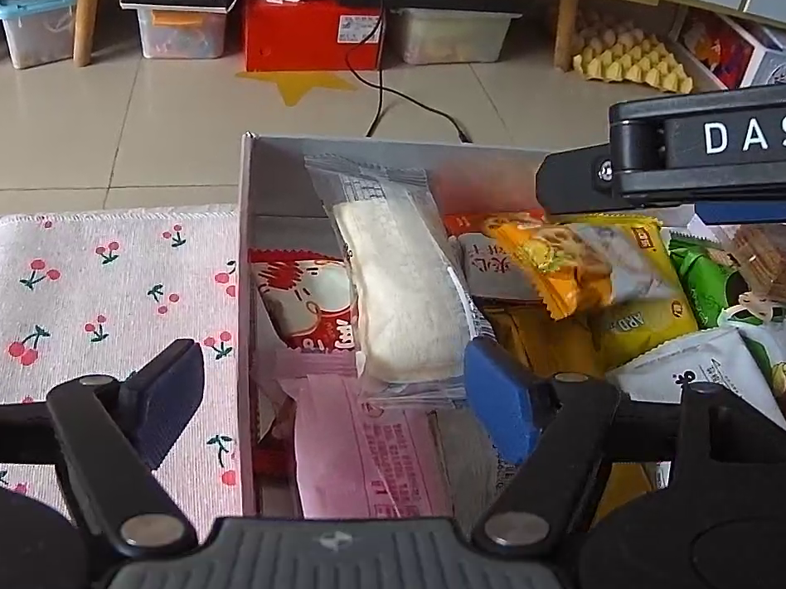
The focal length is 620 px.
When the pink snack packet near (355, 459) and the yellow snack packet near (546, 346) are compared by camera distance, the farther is the yellow snack packet.
